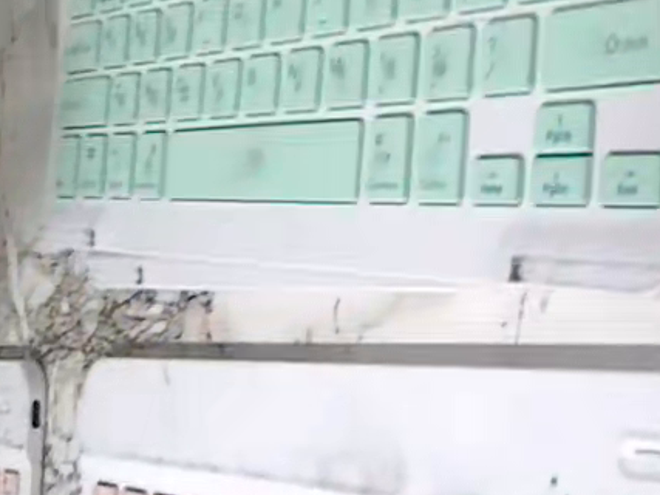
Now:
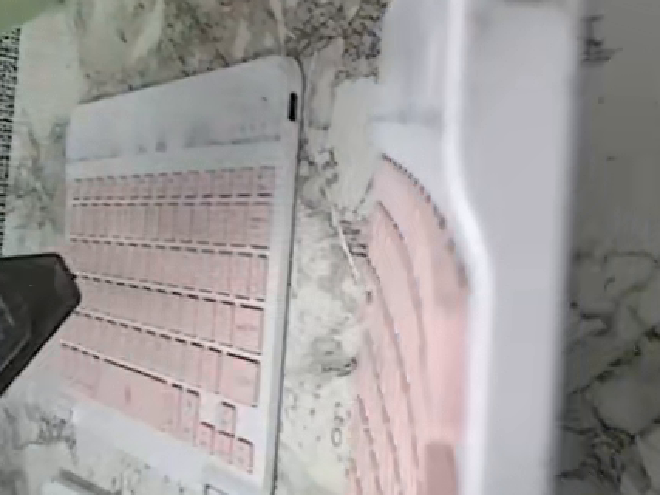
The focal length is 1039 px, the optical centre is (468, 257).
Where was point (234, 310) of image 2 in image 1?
out of view
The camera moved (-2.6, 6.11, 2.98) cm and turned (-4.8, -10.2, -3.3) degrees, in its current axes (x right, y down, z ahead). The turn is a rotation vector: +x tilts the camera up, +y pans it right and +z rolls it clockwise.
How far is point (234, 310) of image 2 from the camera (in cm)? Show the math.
In image 1: out of view, so can't triangulate
Depth ≈ 38.5 cm
